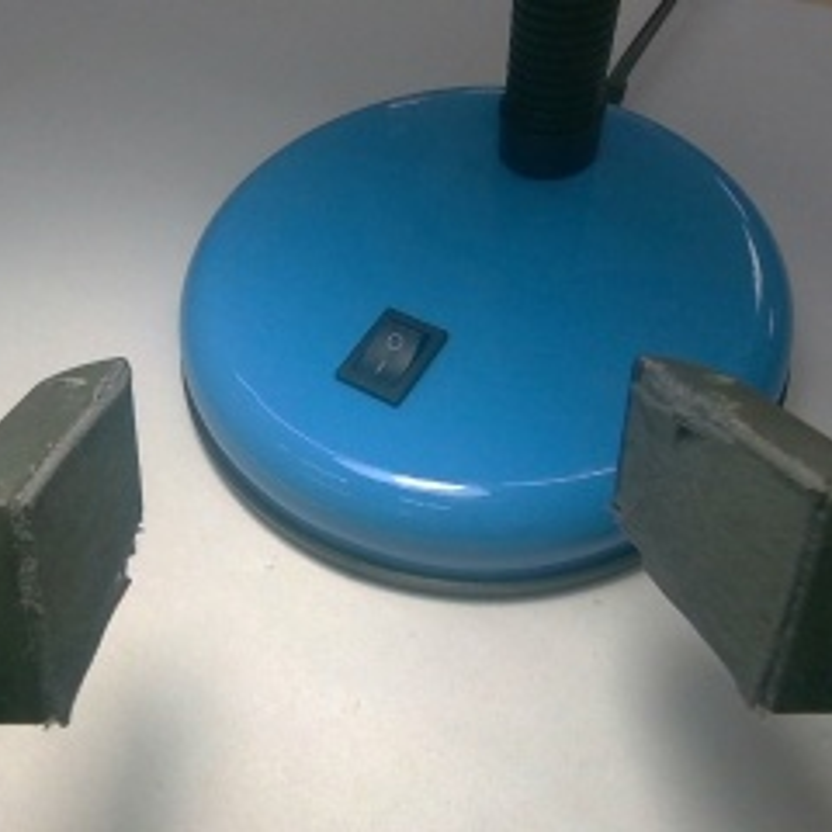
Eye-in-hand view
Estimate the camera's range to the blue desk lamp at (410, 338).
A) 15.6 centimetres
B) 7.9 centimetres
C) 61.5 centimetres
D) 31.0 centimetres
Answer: A) 15.6 centimetres
